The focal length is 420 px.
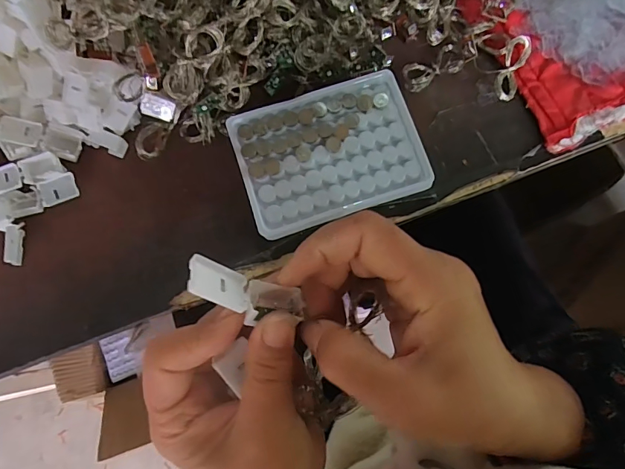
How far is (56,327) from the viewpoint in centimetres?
31.2

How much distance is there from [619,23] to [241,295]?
371mm

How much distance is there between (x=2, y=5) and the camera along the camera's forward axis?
0.896ft

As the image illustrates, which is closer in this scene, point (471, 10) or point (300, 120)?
point (300, 120)

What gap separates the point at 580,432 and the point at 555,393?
0.02 meters

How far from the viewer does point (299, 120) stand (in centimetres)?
31.1

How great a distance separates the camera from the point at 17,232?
321 mm

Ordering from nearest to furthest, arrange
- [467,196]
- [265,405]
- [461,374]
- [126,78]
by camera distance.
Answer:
[461,374]
[265,405]
[126,78]
[467,196]

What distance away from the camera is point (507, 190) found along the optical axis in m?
0.94

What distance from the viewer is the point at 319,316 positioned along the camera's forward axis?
0.645 feet

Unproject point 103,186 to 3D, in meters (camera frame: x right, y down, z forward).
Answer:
(-0.163, -0.037, 0.329)

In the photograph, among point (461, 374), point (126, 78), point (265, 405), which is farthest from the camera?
point (126, 78)

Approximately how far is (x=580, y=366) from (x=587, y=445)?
36 millimetres

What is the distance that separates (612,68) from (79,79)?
1.344 feet

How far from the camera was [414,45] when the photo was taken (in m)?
0.35

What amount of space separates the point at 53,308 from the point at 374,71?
29.9cm

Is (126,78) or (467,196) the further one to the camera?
(467,196)

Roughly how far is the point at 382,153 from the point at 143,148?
180mm

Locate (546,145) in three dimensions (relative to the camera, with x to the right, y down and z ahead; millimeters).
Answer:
(181, -69, 327)

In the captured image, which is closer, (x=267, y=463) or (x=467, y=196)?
(x=267, y=463)

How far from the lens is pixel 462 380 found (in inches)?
6.48

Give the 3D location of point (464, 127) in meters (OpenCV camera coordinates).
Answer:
(0.120, -0.084, 0.334)

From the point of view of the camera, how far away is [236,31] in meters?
0.28
